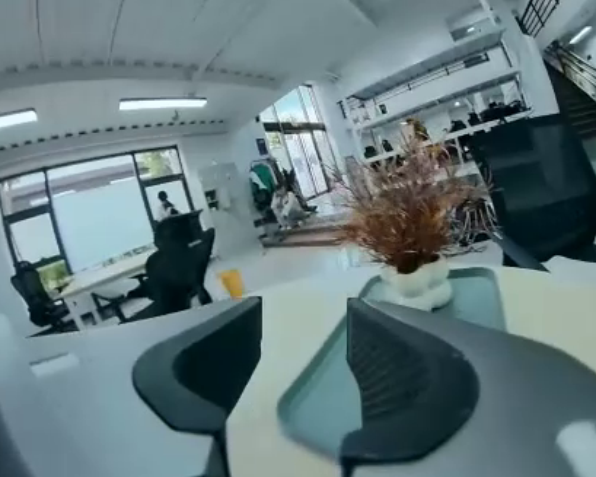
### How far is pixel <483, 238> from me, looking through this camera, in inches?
65.2 inches

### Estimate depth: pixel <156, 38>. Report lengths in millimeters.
1436 millimeters

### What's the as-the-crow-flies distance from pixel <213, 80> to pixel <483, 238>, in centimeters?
367.3 centimeters

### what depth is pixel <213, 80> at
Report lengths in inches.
94.6 inches

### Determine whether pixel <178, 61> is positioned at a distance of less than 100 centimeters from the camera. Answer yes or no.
no

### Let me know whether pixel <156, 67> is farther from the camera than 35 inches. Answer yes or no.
yes

